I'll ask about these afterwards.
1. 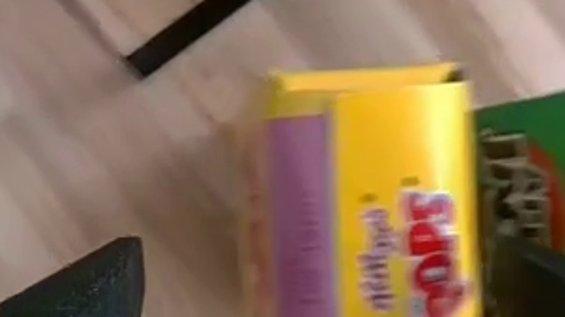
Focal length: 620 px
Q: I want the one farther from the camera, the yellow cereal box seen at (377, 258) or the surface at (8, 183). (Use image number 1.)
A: surface at (8, 183)
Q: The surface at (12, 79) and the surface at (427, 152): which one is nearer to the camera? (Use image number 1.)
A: surface at (427, 152)
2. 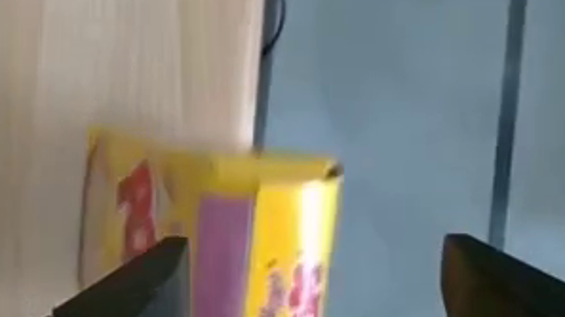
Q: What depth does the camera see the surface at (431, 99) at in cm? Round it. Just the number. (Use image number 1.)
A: 12
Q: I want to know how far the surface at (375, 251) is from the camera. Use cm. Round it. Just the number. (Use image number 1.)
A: 12
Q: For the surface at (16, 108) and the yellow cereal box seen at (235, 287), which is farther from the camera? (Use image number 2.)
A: surface at (16, 108)
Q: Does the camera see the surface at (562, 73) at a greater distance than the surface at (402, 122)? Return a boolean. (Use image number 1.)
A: true
